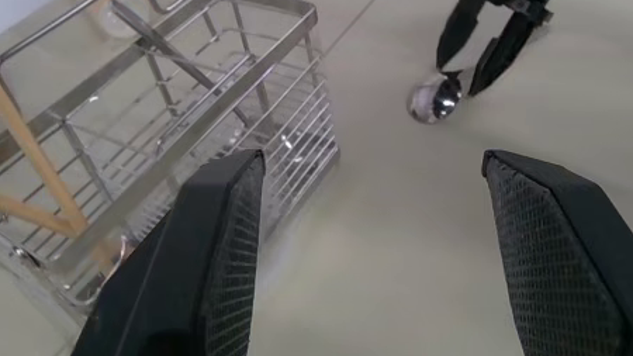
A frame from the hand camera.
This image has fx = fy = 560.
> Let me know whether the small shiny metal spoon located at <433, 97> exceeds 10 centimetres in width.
nope
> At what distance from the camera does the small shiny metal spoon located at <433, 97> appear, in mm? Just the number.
422
